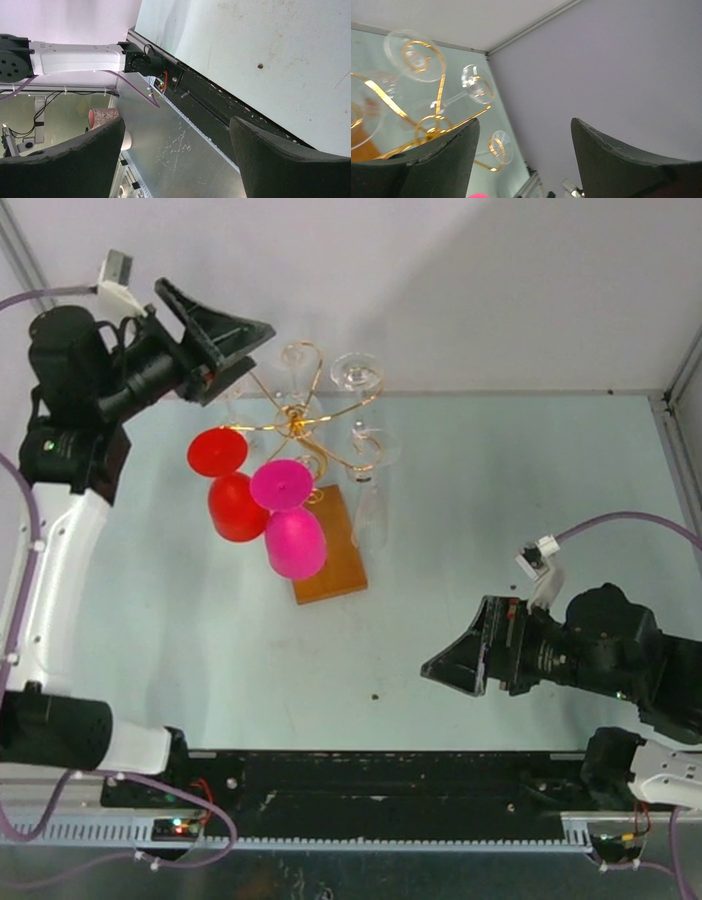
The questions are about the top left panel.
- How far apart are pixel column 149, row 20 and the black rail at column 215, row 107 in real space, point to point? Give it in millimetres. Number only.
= 421
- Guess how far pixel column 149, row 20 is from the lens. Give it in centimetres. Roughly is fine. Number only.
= 64
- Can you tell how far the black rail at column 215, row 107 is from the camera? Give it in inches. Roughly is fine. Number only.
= 17
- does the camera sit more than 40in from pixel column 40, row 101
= no
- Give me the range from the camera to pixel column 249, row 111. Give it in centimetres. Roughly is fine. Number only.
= 36
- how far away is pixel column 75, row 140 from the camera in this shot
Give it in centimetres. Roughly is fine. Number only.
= 9
